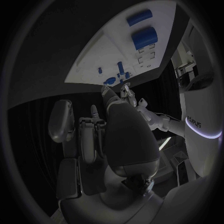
> Is the board at (98, 58) nearer the camera than the point at (135, 58), or is it the reverse?
The board at (98, 58) is closer.
> Is the point at (105, 42) nearer the camera than the point at (151, 63), or is it the reverse?
The point at (105, 42) is closer.
> Is the point at (113, 47) nearer the camera than the point at (131, 50), or is it the reverse?
The point at (113, 47) is closer.
> Estimate, in the real 3D scene, the distance from the board at (98, 58) to the point at (131, 50).
0.109 m or so.
> What distance separates the point at (119, 49) from the camera?
Approximately 0.150 m.
